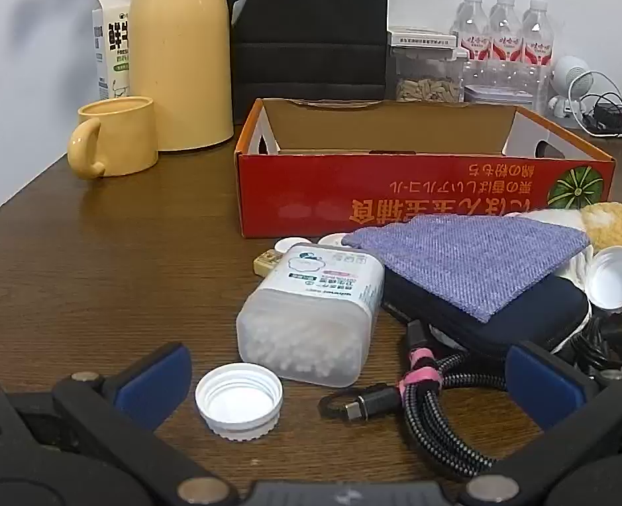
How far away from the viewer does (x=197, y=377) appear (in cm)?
25.7

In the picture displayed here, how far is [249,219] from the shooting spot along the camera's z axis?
1.265ft

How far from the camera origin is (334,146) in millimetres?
585

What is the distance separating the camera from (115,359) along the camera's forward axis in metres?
0.27

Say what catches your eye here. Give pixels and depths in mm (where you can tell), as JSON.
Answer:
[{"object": "yellow thermos", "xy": [181, 34], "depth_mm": 546}, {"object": "white cap", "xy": [239, 402], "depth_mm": 227}, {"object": "braided cable", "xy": [436, 405]}, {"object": "navy pouch", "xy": [499, 319], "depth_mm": 228}, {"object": "cotton-swab box", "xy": [311, 312], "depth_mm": 235}, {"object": "purple cloth", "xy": [469, 259], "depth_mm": 268}]

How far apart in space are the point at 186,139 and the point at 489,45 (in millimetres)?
520

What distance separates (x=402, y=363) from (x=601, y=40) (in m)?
0.85

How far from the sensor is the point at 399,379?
25.4cm

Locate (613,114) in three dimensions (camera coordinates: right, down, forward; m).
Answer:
(0.555, -0.251, 0.761)

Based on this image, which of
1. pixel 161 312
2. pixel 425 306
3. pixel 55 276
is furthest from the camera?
pixel 55 276

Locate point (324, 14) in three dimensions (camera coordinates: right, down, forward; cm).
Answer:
(1.6, -35.0, 67.0)

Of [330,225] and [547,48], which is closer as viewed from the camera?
[330,225]

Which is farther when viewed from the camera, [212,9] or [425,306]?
[212,9]

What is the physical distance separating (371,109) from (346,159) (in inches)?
9.07

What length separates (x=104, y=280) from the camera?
0.34m

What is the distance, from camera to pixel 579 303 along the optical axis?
22.7 cm

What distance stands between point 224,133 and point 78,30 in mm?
415

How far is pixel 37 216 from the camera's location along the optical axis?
446 mm
